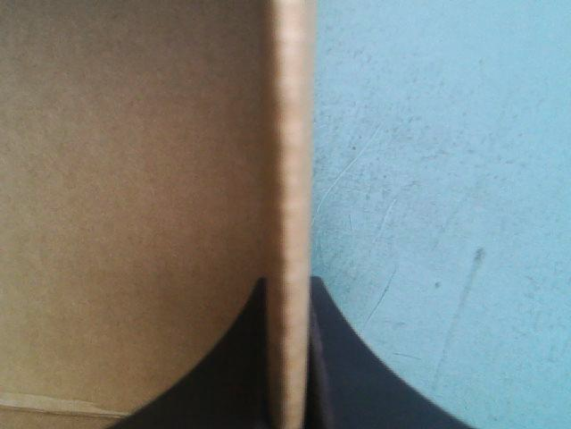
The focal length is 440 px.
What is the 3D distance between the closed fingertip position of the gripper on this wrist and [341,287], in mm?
208

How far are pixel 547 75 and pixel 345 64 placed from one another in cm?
15.3

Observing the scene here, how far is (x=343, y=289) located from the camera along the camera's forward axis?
0.32 meters

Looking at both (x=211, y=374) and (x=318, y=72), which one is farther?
(x=318, y=72)

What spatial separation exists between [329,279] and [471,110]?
16.7 cm

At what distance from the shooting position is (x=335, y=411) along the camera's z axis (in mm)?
65

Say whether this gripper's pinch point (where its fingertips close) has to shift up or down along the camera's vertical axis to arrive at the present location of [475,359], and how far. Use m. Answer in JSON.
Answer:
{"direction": "down", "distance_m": 0.086}

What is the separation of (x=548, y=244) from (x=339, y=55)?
208mm

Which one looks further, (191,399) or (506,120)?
(506,120)

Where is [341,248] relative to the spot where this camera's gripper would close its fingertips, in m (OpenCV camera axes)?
(0.041, 0.009, 0.204)

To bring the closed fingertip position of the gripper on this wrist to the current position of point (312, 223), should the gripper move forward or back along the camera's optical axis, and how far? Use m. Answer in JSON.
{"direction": "forward", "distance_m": 0.206}

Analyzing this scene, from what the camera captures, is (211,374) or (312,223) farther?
(312,223)

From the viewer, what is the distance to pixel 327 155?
13.15 inches

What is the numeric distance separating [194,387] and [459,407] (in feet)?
0.99

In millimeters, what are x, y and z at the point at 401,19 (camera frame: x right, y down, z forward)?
(91, -135, 343)

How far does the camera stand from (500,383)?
1.031ft

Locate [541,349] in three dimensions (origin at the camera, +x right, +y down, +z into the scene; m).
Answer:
(0.183, 0.111, 0.317)

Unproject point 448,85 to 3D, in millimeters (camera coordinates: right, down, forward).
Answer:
(125, -83, 338)

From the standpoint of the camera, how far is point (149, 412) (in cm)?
6.1

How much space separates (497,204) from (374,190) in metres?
0.09

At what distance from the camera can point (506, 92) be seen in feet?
1.11

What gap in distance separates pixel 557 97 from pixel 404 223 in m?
0.15

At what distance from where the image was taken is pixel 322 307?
103 mm

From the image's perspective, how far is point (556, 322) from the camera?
0.32 m

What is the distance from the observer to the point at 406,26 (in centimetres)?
34.3
